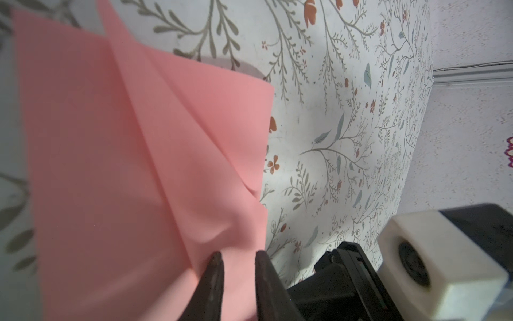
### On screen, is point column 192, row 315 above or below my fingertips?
Point column 192, row 315 appears below the fingertips in the camera image.

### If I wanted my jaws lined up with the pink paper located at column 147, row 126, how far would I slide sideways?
Probably 1.3 inches to the left.

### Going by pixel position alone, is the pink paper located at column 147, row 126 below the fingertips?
No.

